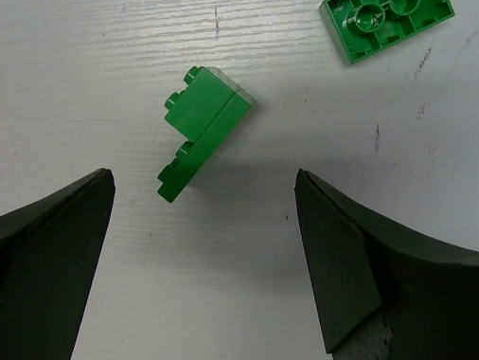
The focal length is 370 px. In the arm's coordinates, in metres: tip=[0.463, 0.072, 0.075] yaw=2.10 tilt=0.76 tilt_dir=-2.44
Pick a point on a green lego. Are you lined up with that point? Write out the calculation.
Green lego: at (399, 2)
Going straight down, the gripper lands at: (225, 152)
Offset right in the image ≈ 0.082 m
Offset up in the image ≈ 0.076 m
Image right, in the arm's axes = (cos(yaw), sin(yaw)) = (cos(2.10), sin(2.10)) = (-0.505, 0.863)
Image up, in the arm's axes = (-sin(yaw), cos(yaw)) = (-0.863, -0.505)
Move = offset right × image right + offset up × image up = 0.082 × (-0.505, 0.863) + 0.076 × (-0.863, -0.505) = (-0.107, 0.032) m
New position = tip + move = (0.463, 0.072) + (-0.107, 0.032) = (0.356, 0.104) m
Length of the move = √((-0.107)² + 0.032²) = 0.112 m
Lined up (within 0.02 m)? 0.112 ≥ 0.02, so no
